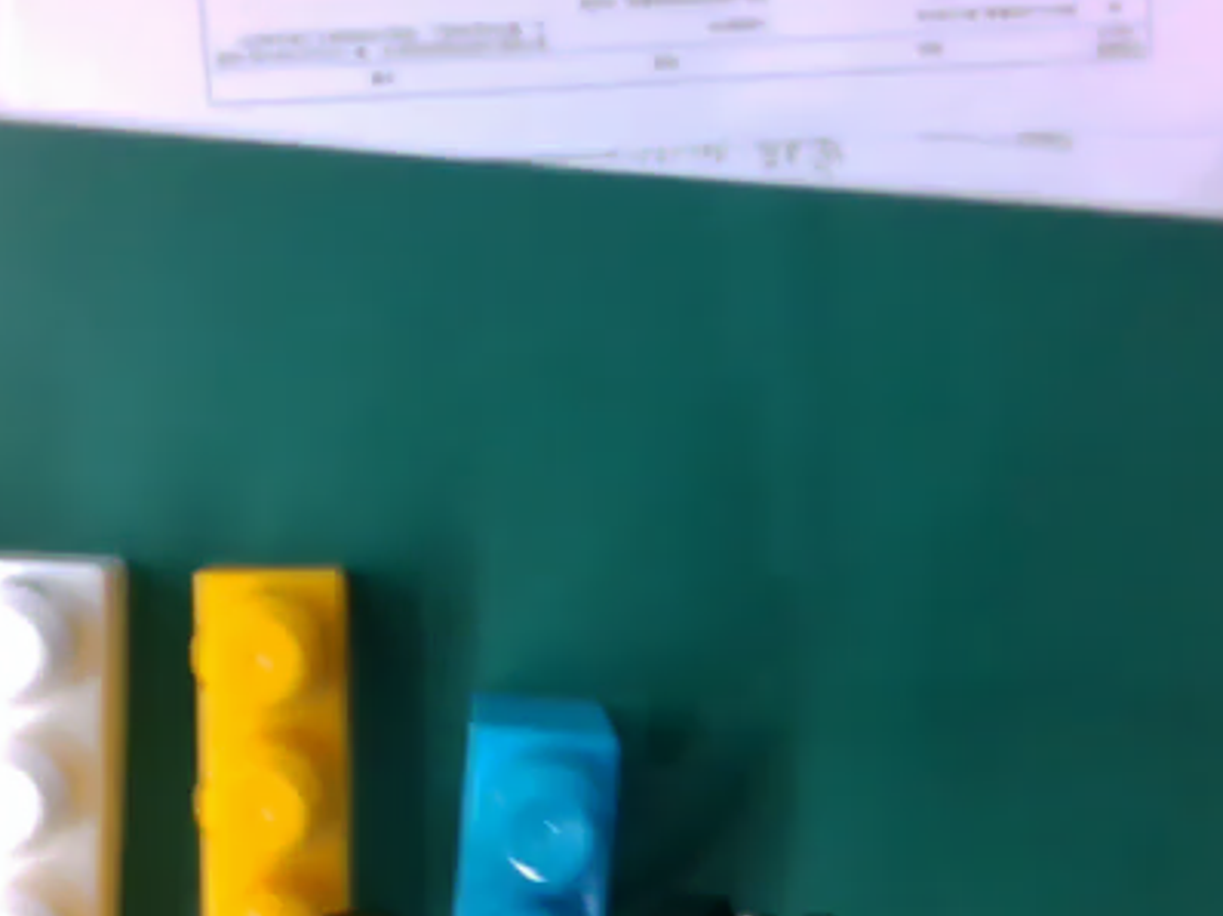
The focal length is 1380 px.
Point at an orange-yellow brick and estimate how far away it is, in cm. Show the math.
Pixel: (268, 656)
Edges: (201, 759), (348, 759)
Span in pixels = 348 - 201 = 147 px
Physical span ≈ 3.2 cm
Distance from the camera = focal length × physical span / span in pixels = 1380 × 3.2 / 147 = 30.0 cm
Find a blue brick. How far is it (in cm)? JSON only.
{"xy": [542, 763], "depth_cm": 28.1}
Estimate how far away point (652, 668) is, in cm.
33.5
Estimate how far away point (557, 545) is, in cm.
32.9
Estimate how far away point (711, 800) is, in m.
0.340
